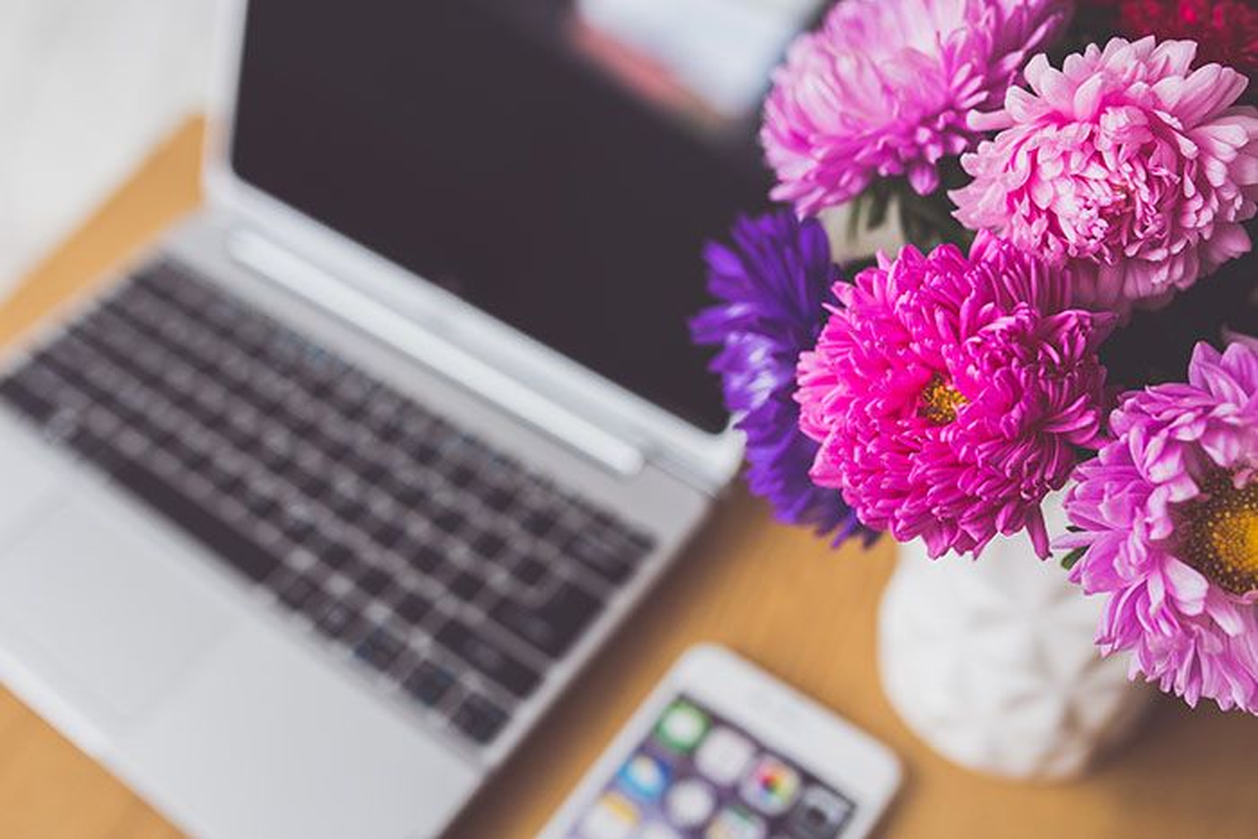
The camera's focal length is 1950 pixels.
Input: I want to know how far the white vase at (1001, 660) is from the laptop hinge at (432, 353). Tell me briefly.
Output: roughly 32.4cm
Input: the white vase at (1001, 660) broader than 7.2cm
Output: yes
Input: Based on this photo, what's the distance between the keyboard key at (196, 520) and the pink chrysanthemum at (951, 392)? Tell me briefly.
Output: 41.2cm
